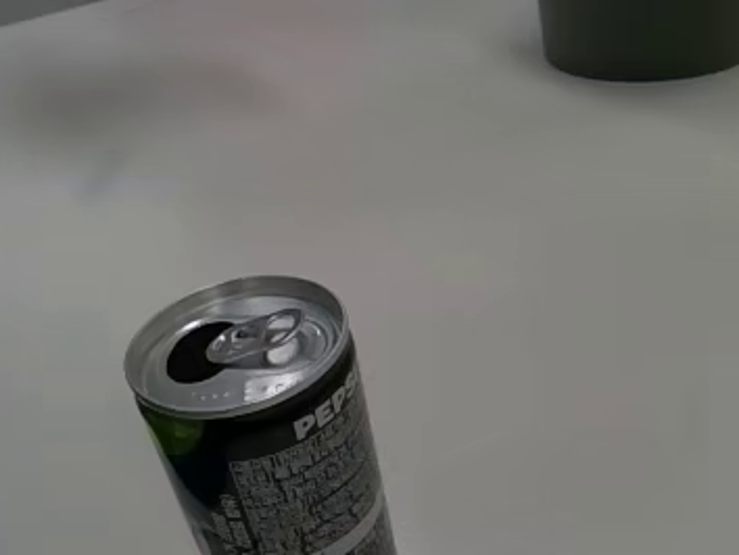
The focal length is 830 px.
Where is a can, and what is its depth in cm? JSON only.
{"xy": [261, 418], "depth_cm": 17.1}
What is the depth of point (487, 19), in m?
0.70
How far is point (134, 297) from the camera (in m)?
0.40
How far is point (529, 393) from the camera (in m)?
0.32
